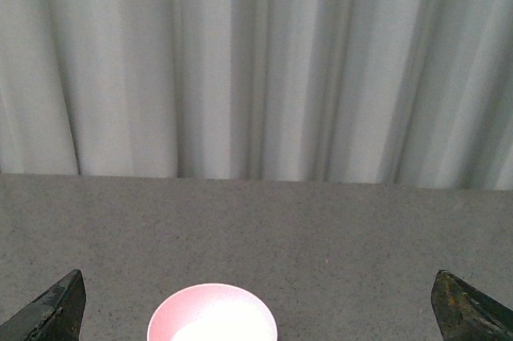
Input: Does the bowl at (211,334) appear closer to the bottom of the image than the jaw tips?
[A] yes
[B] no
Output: A
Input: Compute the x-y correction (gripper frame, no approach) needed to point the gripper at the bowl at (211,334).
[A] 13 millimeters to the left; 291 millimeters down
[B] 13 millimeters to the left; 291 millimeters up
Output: A
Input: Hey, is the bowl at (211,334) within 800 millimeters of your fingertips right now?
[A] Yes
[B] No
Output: A
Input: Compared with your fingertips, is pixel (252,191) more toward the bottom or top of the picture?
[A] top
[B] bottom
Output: A
